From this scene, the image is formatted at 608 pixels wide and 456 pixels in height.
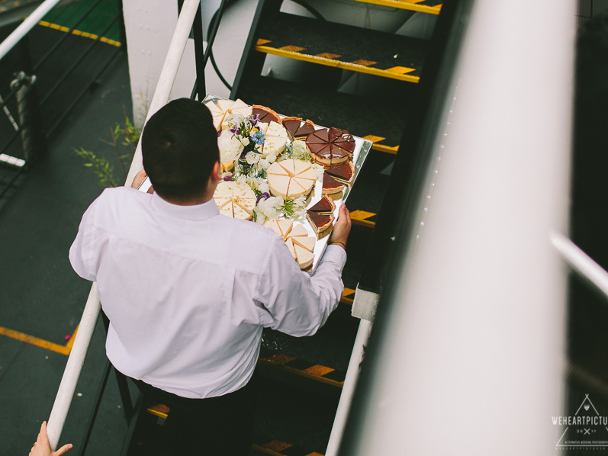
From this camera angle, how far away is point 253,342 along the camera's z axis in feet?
4.70

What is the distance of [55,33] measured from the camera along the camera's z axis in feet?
20.2

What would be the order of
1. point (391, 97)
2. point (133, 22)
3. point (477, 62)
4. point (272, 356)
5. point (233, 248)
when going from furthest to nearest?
point (133, 22) → point (391, 97) → point (272, 356) → point (233, 248) → point (477, 62)

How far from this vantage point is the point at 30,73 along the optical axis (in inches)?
139

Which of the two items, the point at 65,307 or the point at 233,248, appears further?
the point at 65,307

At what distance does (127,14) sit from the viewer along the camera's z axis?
3786 millimetres

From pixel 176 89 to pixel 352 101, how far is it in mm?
2311

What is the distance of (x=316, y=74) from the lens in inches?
141

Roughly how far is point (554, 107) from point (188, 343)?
1.05 m

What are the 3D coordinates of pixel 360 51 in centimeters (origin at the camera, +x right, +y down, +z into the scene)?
(31, -98, 250)

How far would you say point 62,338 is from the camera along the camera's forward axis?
10.2 feet

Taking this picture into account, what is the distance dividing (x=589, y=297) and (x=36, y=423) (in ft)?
10.5

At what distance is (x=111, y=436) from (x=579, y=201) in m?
3.01

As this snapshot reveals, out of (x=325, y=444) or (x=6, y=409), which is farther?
(x=6, y=409)

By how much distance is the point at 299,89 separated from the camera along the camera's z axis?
2.59 metres

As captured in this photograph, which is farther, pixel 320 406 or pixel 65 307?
pixel 65 307

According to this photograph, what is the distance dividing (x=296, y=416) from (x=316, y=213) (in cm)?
114

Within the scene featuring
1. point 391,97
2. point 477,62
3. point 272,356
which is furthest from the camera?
point 391,97

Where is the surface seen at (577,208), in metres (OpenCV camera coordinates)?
(0.31, -0.02, 0.52)

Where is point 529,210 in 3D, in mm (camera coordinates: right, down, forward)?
(225, -17, 452)

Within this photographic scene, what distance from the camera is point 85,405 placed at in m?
2.84

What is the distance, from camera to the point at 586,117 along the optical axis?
61cm

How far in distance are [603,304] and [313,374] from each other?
1.76 m
